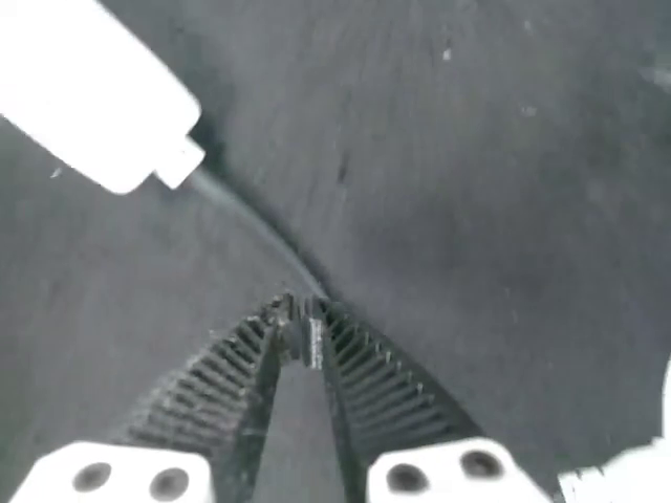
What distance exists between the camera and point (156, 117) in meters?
0.116

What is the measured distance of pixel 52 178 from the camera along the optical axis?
133 millimetres

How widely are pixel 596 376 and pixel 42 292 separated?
0.176m

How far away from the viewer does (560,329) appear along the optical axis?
0.484ft

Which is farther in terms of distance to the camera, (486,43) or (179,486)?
(486,43)

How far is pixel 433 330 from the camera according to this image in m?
0.149

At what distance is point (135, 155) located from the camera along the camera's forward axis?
11.8 centimetres

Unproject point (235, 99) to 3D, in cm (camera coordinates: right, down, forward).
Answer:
(-2.5, -3.8, 12.4)

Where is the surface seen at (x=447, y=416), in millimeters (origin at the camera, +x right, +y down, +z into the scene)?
(22, 32, 90)

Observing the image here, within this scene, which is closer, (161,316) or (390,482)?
(390,482)

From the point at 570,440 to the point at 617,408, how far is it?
1.9 centimetres

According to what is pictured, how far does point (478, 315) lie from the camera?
146mm

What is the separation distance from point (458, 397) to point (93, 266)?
12.2 centimetres

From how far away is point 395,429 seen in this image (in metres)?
0.087

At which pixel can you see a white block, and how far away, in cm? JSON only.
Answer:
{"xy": [94, 94], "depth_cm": 10.9}

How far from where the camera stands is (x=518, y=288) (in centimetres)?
14.2

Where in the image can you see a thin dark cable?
(275, 238)

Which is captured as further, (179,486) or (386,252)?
(386,252)
